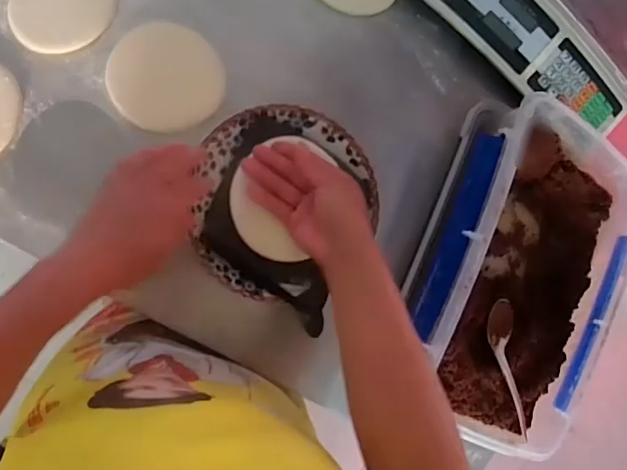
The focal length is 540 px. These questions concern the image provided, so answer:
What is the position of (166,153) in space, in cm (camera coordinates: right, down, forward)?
(-11.5, -6.7, 41.8)

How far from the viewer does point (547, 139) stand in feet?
1.856

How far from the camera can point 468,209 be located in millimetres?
541

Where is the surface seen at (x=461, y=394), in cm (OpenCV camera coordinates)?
(17.0, 17.2, 56.9)

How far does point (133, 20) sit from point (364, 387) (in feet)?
1.424

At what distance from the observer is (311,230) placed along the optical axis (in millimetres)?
502

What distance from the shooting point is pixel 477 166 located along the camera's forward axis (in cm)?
56.1

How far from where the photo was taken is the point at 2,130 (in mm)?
474

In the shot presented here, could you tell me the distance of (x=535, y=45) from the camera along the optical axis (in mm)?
596

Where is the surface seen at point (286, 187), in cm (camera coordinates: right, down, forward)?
(-2.6, -4.6, 52.5)

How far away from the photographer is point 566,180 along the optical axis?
630 millimetres

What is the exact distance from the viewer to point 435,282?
0.539 metres

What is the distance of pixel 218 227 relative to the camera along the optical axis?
524 millimetres
